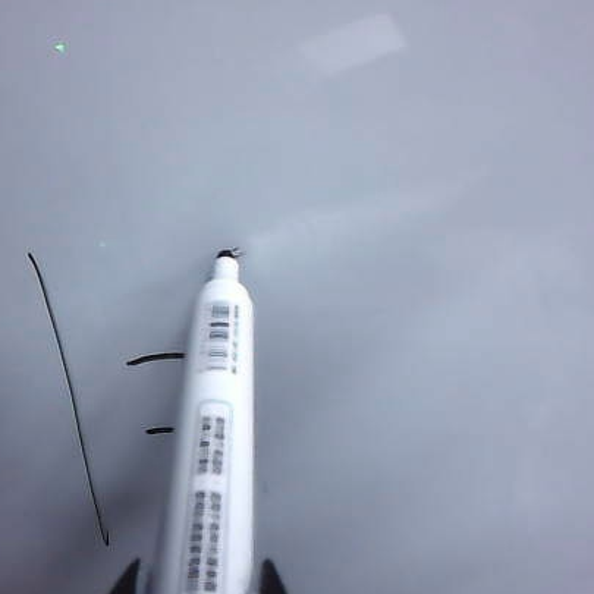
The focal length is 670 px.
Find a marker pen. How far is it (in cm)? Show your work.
Pixel: (207, 465)
Edges: (174, 459), (254, 472)
Span in the image = sqrt((254 - 174)^2 + (472 - 459)^2) = 81 px
Actual span ≈ 1.4 cm
Distance from the camera = focal length * actual span / span in the image = 670 * 1.4 / 81 = 11.6 cm
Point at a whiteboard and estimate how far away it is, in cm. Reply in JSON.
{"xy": [478, 258], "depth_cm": 15.2}
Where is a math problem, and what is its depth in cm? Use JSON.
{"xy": [71, 392], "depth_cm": 23.6}
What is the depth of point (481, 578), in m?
0.193
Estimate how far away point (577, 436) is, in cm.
16.1
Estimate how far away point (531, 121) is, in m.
0.135
